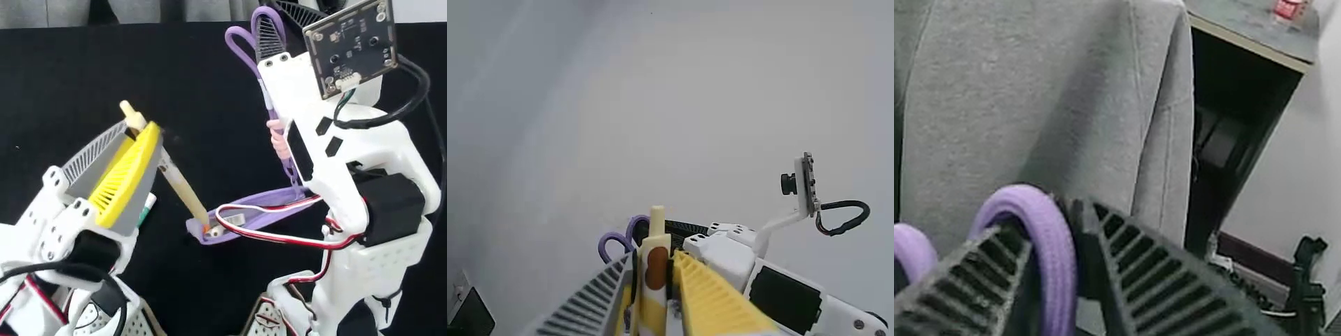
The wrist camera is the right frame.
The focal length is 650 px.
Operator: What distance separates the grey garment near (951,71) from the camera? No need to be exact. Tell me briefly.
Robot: About 671 mm.
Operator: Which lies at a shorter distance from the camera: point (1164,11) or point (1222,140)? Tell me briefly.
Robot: Going with point (1164,11).
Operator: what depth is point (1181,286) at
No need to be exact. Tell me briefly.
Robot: 104 mm, roughly.
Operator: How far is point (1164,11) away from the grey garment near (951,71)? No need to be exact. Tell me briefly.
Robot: Just about 235 mm.
